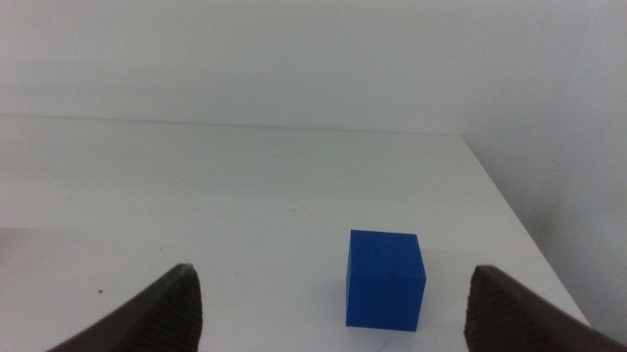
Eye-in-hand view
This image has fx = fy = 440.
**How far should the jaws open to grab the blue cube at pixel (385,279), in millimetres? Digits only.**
50

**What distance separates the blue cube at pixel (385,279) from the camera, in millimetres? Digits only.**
286

